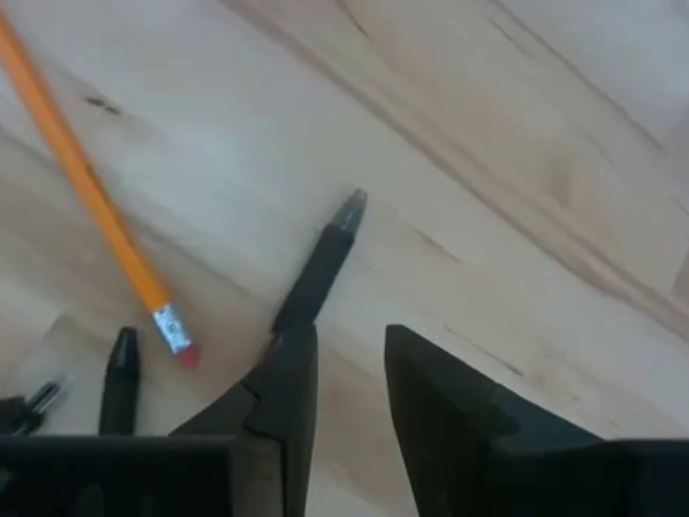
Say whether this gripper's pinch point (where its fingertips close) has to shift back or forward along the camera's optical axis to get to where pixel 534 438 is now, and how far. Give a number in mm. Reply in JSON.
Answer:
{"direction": "back", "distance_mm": 50}

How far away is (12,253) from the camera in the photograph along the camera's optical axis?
128mm

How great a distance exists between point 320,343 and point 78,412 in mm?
76

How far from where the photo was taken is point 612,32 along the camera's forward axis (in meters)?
0.20

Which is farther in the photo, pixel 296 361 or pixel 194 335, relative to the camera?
pixel 194 335

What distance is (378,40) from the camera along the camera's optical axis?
169 millimetres

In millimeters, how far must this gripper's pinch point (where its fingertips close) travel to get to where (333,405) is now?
52

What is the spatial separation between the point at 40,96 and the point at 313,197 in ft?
0.29

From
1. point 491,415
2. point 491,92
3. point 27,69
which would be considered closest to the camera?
point 491,415

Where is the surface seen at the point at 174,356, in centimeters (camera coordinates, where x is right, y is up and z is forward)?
(-5.2, -3.0, 13.9)

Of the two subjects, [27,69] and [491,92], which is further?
[491,92]

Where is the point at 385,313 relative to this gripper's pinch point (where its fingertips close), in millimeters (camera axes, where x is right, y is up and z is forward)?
(12, 0, 51)

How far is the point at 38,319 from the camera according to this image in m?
0.13

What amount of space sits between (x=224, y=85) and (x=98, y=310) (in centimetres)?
8.2

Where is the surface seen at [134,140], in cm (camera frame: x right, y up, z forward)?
(-6.6, 3.7, 14.1)

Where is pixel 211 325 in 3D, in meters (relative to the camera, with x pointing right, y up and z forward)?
(-0.042, -0.021, 0.143)

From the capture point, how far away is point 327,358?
154 mm

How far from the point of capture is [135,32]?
0.14m

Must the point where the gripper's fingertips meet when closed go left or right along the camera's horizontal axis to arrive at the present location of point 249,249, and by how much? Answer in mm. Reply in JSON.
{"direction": "left", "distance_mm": 33}

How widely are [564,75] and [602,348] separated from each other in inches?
4.25

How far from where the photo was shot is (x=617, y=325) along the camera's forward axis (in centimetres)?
18.9

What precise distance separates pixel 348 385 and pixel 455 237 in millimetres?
65

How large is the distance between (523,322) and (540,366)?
18 millimetres

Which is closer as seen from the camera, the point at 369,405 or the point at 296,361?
the point at 296,361

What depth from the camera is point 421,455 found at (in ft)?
0.27

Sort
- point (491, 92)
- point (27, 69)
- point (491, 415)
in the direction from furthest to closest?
point (491, 92)
point (27, 69)
point (491, 415)

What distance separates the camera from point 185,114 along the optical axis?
14.7 centimetres
